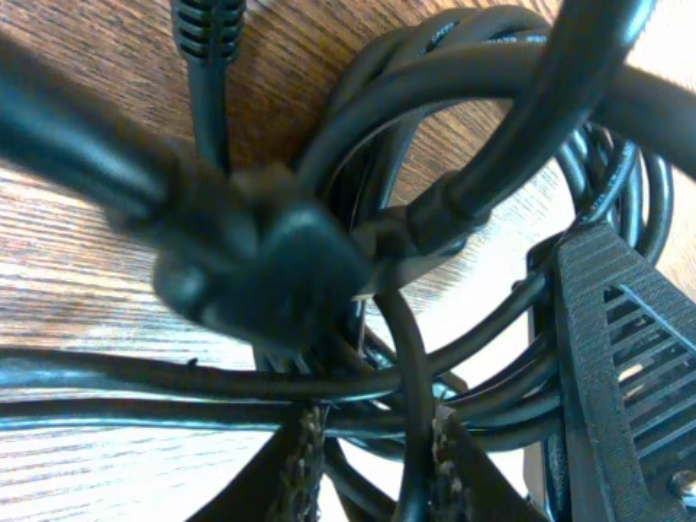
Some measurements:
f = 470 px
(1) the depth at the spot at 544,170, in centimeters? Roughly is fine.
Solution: 16 centimeters.
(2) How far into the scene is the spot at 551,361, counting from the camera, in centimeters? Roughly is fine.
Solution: 11 centimeters.
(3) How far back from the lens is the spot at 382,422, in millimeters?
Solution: 108 millimeters.
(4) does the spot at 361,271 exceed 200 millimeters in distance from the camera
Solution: No.
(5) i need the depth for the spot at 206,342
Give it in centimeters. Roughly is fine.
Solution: 12 centimeters.
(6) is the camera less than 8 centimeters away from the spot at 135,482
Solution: No.
